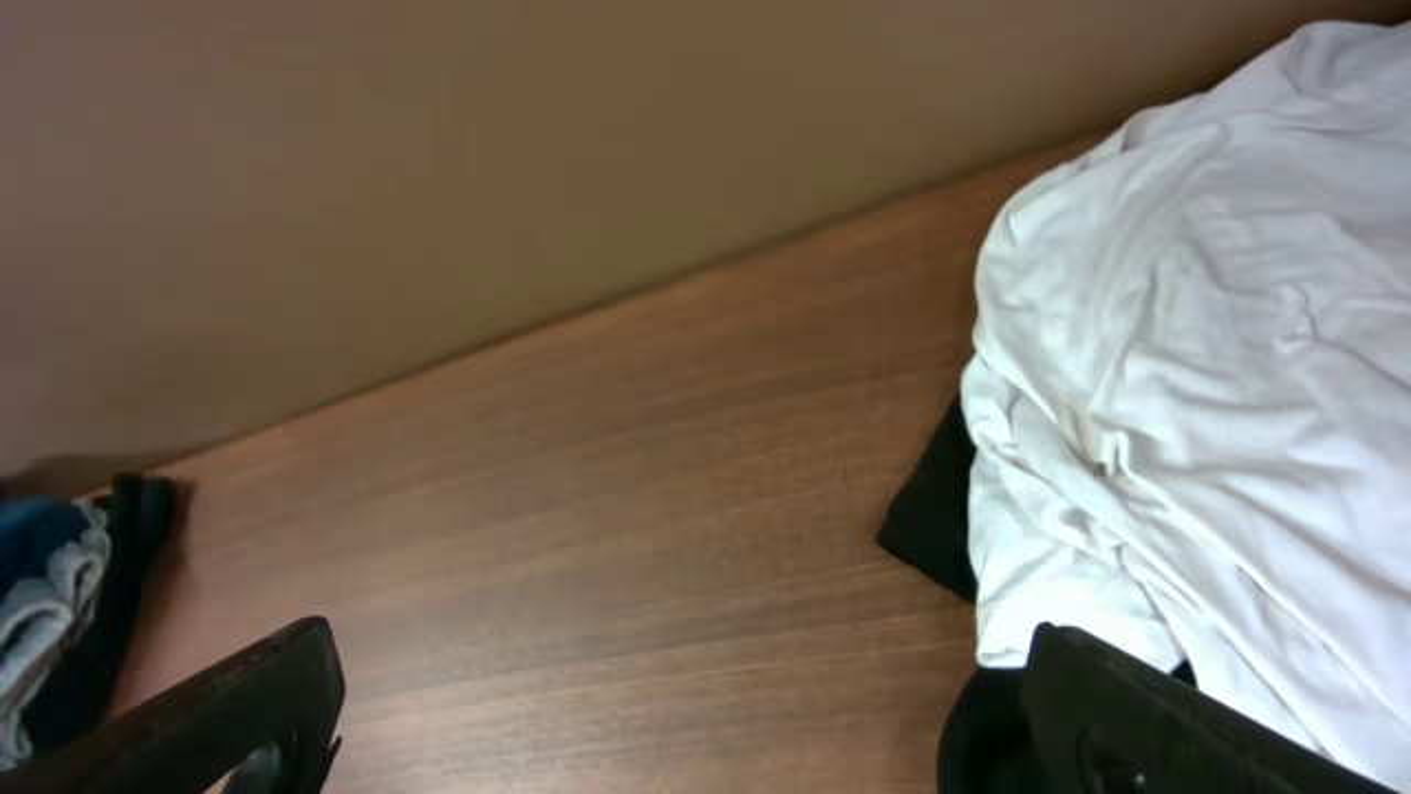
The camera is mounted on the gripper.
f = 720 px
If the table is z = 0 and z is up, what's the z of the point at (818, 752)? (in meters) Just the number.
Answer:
0.000
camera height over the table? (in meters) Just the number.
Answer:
0.343
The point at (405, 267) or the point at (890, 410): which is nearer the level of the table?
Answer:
point at (890, 410)
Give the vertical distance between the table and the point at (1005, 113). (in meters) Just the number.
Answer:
0.034
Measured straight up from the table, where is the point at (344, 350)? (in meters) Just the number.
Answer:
0.048
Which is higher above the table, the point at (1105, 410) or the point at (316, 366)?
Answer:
point at (316, 366)
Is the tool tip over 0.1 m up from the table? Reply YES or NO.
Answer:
YES.
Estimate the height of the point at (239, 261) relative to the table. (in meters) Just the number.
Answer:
0.147
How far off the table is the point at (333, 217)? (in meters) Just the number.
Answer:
0.147
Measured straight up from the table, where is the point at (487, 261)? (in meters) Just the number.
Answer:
0.074
